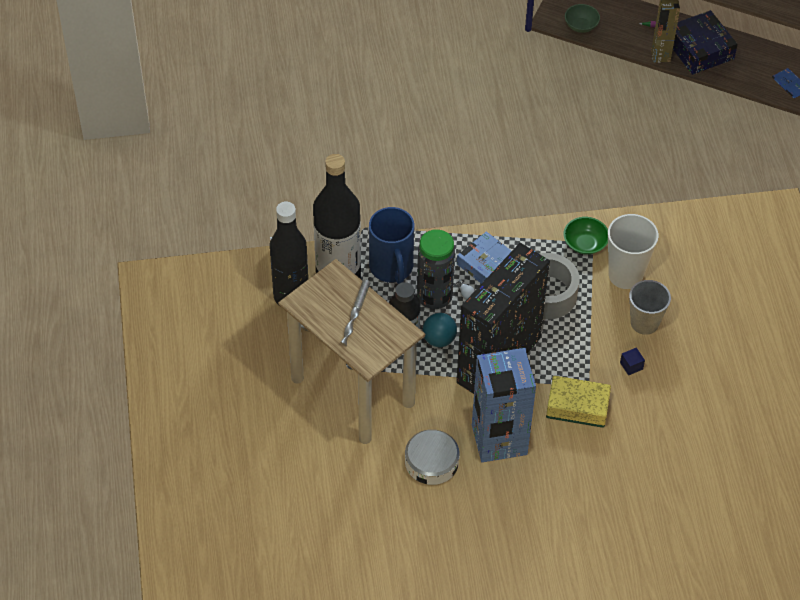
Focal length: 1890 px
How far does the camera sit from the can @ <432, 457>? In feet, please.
The can @ <432, 457> sits about 9.6 feet away.
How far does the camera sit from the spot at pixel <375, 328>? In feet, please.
The spot at pixel <375, 328> sits about 9.4 feet away.
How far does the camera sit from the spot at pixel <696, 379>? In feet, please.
The spot at pixel <696, 379> sits about 10.1 feet away.
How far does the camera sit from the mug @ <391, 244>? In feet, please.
The mug @ <391, 244> sits about 10.1 feet away.
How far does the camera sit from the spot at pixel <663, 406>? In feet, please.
The spot at pixel <663, 406> sits about 10.0 feet away.
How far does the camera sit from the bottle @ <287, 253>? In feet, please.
The bottle @ <287, 253> sits about 9.9 feet away.
